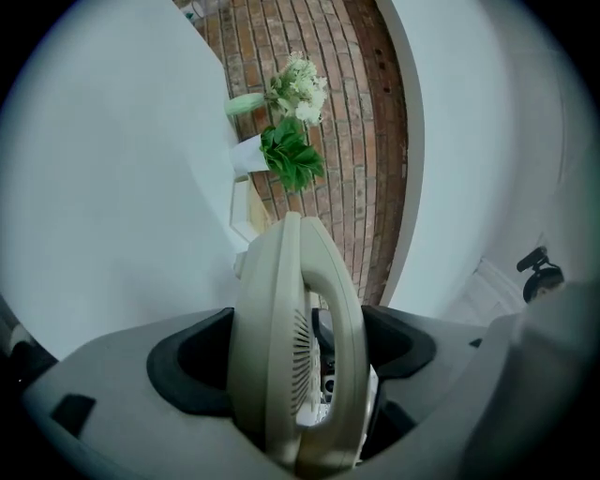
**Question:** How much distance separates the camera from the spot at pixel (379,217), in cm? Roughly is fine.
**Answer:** 67 centimetres

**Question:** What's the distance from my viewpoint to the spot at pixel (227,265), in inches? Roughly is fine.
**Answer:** 10 inches

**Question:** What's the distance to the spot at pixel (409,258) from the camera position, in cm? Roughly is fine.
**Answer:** 66 centimetres

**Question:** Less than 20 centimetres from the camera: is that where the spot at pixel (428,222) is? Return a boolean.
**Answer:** false

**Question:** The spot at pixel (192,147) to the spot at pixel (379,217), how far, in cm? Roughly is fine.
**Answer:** 77 centimetres

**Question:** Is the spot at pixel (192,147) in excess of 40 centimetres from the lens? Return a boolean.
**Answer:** false

